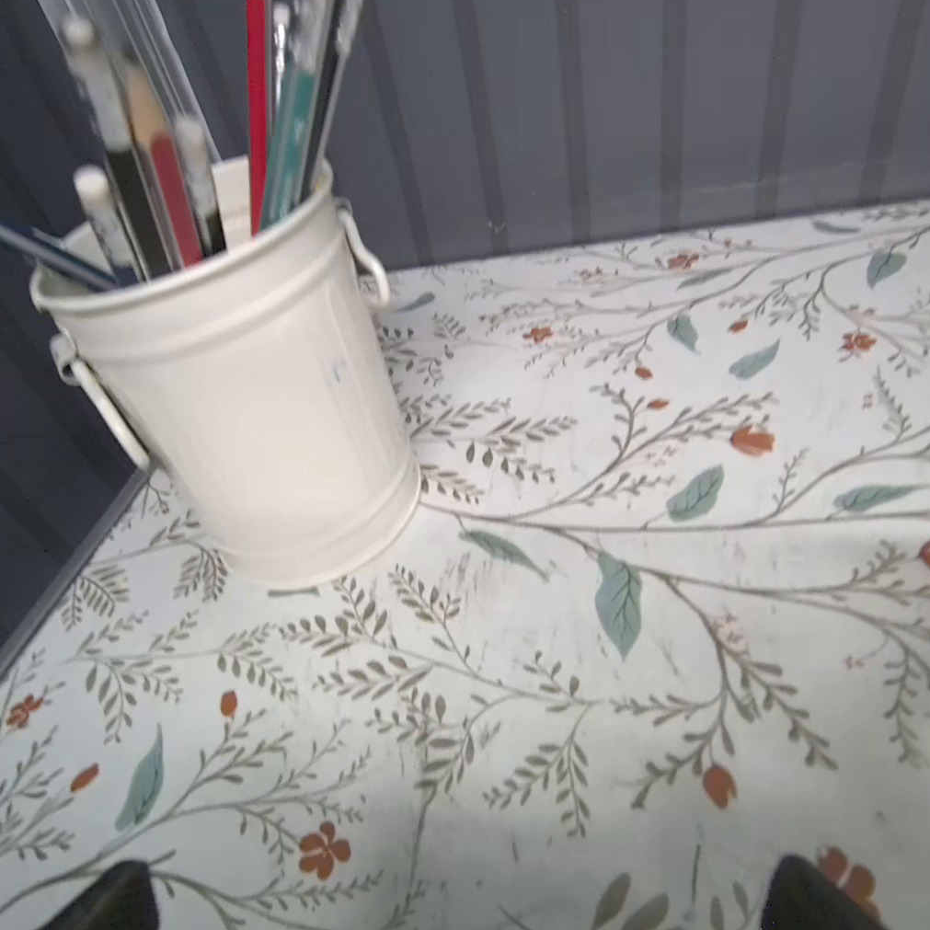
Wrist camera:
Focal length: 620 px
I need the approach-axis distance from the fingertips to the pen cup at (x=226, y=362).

11.8 centimetres.

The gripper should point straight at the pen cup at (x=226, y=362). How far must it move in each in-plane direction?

6.6 centimetres left, 5.0 centimetres up.

